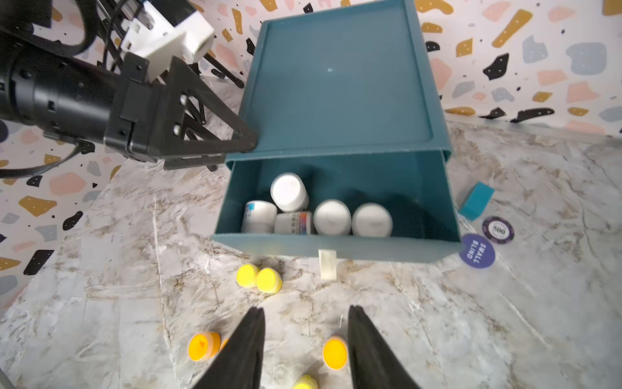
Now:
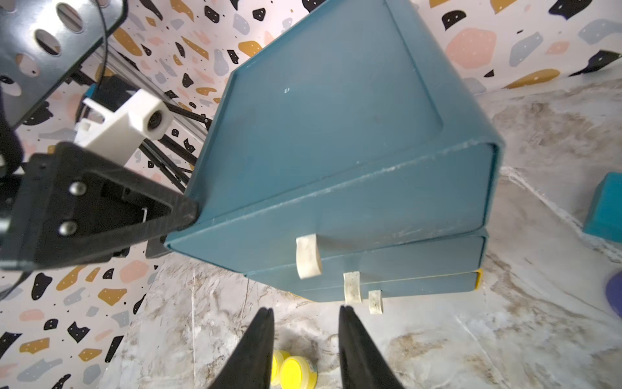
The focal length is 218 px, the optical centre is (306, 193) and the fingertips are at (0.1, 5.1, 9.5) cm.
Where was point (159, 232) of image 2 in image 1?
[229, 150]
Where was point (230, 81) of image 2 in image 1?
[265, 31]
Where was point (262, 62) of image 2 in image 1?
[300, 29]
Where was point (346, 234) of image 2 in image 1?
[361, 188]
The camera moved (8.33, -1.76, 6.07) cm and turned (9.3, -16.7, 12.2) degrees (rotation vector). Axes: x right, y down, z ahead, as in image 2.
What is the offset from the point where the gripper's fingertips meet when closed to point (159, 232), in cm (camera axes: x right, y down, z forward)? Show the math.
Match in image 1: (229, 150)
Lens distortion: small
Without the rotation = (229, 150) rotated by (-9.3, 16.7, -12.2) degrees = (293, 197)
Parallax in x = 293 - 159 = 134 px
Pixels from centre = 293 - 306 = -13 px
Depth = (focal length * move right - pixels from centre * move ahead) / parallax = (218 * 8.33 - (-13) * 6.07) / 134 = (1815.94 - (-78.91)) / 134 = 1894.85 / 134 = 14.1 cm
Right of the camera = (x - centre x) * depth / focal length = (159 - 306) * 14.1 / 218 = -9.5 cm
Down from the camera = (y - centre y) * depth / focal length = (232 - 193) * 14.1 / 218 = 2.5 cm
Offset = (right, down, depth) - fingertips = (-9.5, 2.5, 14.1) - (0.1, 5.1, 9.5) = (-9.6, -2.6, 4.6) cm
Between the fingers? no
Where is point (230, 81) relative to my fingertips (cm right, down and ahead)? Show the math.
Match in image 1: (265, 31)
Lens distortion: small
Without the rotation = (265, 31) rotated by (-9.3, 16.7, -12.2) degrees = (304, 88)
Parallax in x = 304 - 230 = 74 px
Pixels from centre = 304 - 306 = -2 px
Depth = (focal length * move right - pixels from centre * move ahead) / parallax = (218 * 8.33 - (-2) * 6.07) / 74 = (1815.94 - (-12.14)) / 74 = 1828.08 / 74 = 24.7 cm
Right of the camera ~ -8.6 cm
Down from the camera ~ -11.8 cm
Offset = (right, down, depth) - fingertips = (-8.6, -11.8, 24.7) - (0.1, 5.1, 9.5) = (-8.7, -16.9, 15.2) cm
Between the fingers? no
